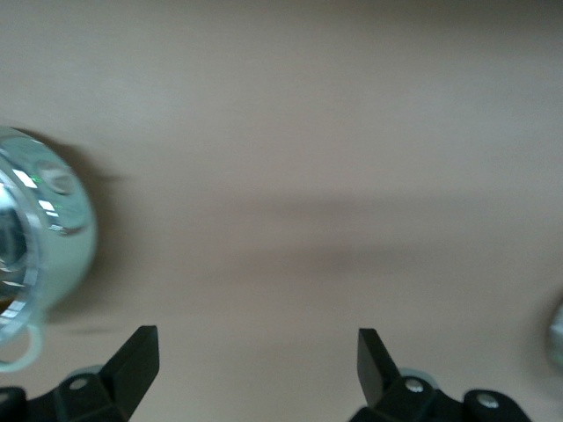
deeper object, pixel [309, 67] vs pixel [37, 296] - Pixel [309, 67].
pixel [309, 67] ↔ the pot at [34, 256] distance - 15.3 in.
farther one between pixel [529, 152] and the pot at [34, 256] - Pixel [529, 152].
depth at pixel [376, 18] - 18.0 in.
depth reading for pixel [456, 69] - 19.0 in.
nearer to lens (pixel [115, 244] / pixel [56, 156]) - Pixel [56, 156].
3D distance between pixel [56, 156] and pixel [37, 296] - 6.4 in.
